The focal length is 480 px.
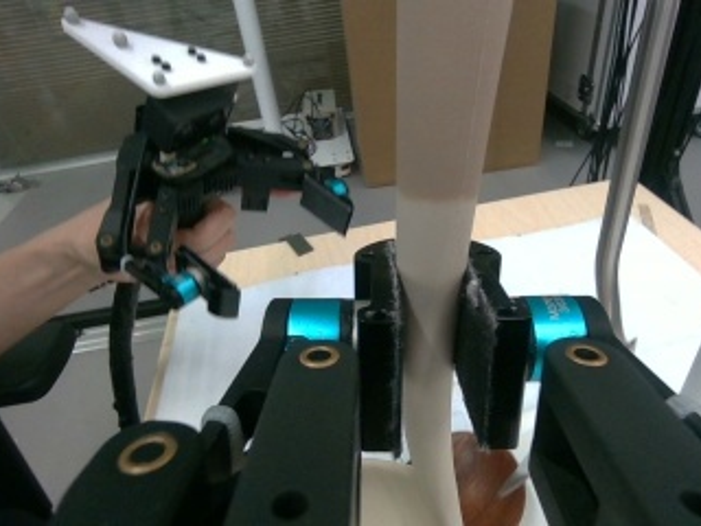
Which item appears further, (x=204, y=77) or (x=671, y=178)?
(x=671, y=178)

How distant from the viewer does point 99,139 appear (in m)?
2.512

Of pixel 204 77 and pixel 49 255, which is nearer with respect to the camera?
pixel 204 77

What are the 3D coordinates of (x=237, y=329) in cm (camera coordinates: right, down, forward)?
(-10.8, 6.4, 46.6)

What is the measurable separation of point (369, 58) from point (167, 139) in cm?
156.2

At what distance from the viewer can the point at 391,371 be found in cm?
7.8

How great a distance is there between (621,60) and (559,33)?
1116 mm

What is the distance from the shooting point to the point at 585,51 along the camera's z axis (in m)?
1.876

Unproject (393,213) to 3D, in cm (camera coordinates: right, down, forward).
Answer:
(16.1, -18.2, 176.0)

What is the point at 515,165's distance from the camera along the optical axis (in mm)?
1946

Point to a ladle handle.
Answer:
(441, 220)

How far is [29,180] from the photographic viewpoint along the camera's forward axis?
8.034ft

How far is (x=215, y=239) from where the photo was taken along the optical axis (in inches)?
12.10

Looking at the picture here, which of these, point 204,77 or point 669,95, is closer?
point 204,77

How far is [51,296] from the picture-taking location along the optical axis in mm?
350

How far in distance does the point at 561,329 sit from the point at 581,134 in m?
2.267

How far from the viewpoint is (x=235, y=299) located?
236 millimetres

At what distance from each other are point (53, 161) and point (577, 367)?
2.984 meters
